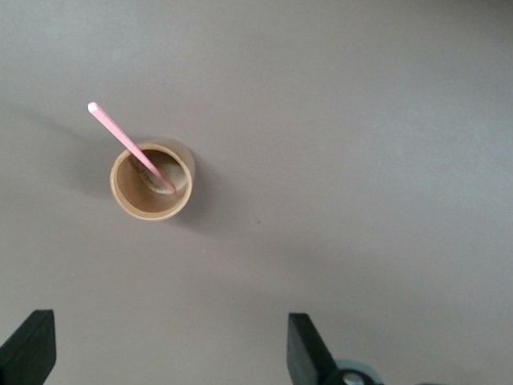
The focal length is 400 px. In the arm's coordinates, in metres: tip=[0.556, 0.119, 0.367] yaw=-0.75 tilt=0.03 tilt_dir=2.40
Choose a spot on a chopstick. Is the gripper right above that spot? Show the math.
Chopstick: pixel (132, 147)
Spot straight below the gripper: (199, 190)
Gap right in the picture ≈ -0.061 m
Gap up in the picture ≈ 0.063 m
Picture right, in the arm's axes = (cos(yaw), sin(yaw)) = (cos(-0.75), sin(-0.75)) = (0.732, -0.682)
Picture up, in the arm's axes = (-sin(yaw), cos(yaw)) = (0.682, 0.732)
Move = gap right · picture right + gap up · picture up = -0.061 · (0.732, -0.682) + 0.063 · (0.682, 0.732) = (-0.002, 0.088) m
Goal = tip + move = (0.556, 0.119) + (-0.002, 0.088) = (0.554, 0.207) m
Length of the move = √((-0.002)² + 0.088²) = 0.088 m
Lined up (within 0.02 m)? 0.088 ≥ 0.02, so no
